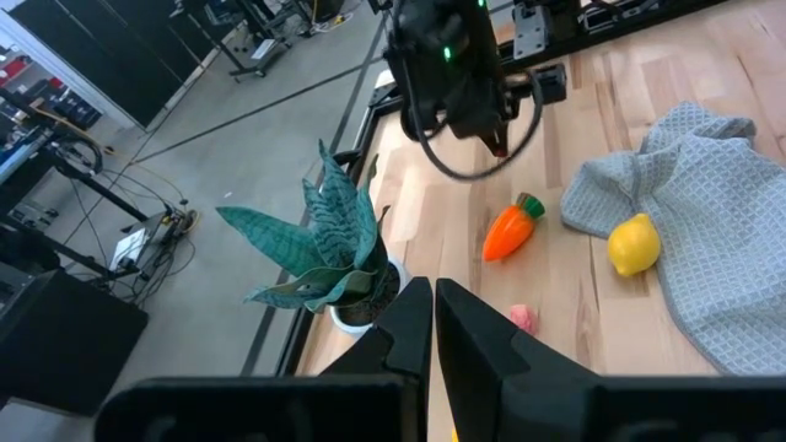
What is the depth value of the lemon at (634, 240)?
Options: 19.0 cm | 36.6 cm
36.6 cm
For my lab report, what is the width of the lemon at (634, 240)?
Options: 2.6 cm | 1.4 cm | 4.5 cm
4.5 cm
